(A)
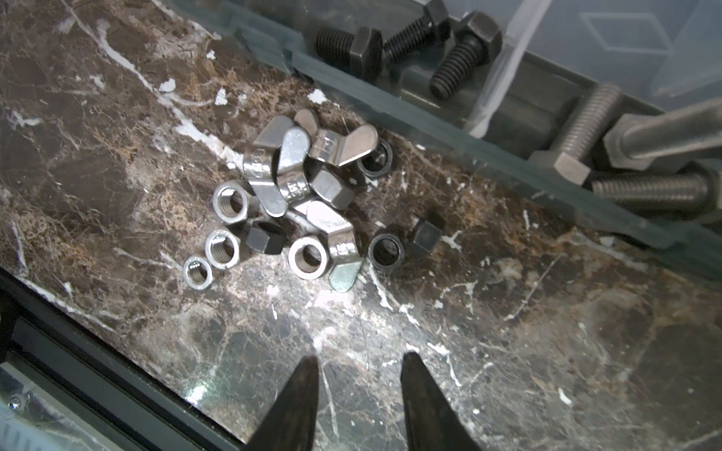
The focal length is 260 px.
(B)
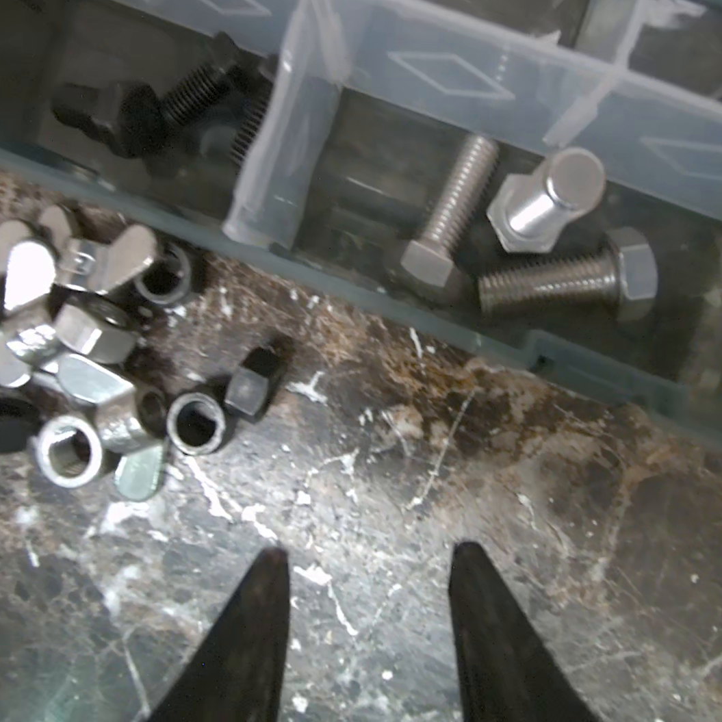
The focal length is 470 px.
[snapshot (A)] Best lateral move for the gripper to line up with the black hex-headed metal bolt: right.
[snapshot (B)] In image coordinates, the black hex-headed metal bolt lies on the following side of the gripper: left.
